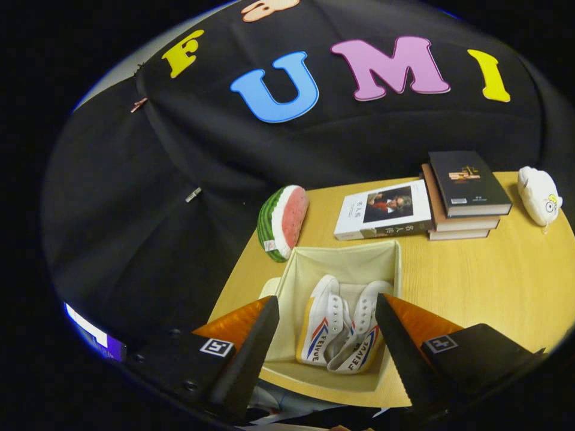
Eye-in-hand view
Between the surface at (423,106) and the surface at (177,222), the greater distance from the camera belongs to the surface at (177,222).
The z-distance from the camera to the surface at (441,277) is 313 millimeters.
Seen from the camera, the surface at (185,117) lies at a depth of 782 millimeters.
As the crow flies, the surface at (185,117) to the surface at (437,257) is 1207 millimeters.
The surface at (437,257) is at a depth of 353 millimeters.
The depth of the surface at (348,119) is 625 millimeters.
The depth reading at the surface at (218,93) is 671 millimeters.
